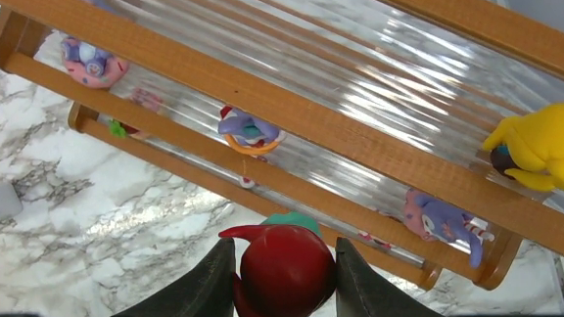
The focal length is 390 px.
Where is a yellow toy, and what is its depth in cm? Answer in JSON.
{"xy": [553, 148], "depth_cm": 15.2}
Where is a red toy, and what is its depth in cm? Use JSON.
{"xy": [286, 281], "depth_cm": 11.9}
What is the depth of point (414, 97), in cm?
21.7
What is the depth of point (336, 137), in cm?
20.4
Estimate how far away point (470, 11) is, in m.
0.198
